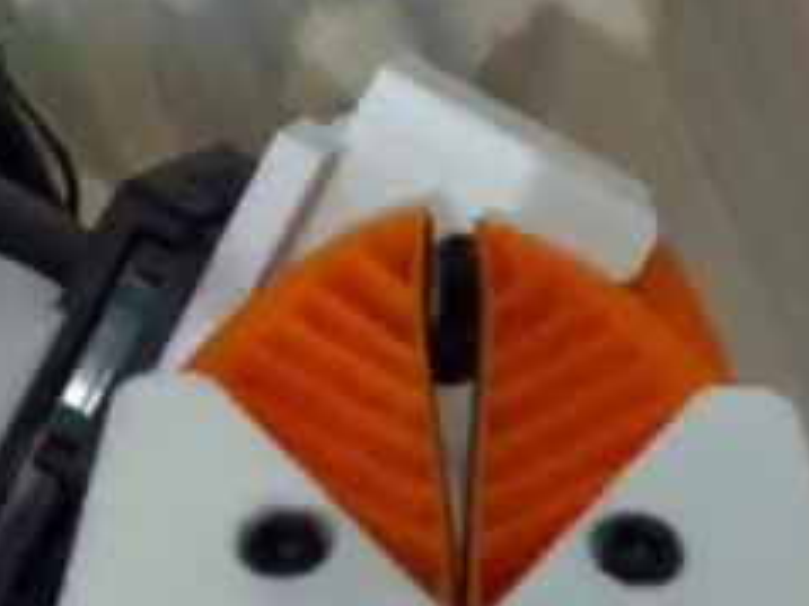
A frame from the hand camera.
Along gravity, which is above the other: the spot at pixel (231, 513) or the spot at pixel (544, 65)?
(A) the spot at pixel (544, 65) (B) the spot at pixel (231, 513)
(B) the spot at pixel (231, 513)
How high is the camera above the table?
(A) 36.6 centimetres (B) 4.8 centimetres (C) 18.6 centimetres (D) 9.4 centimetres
(A) 36.6 centimetres
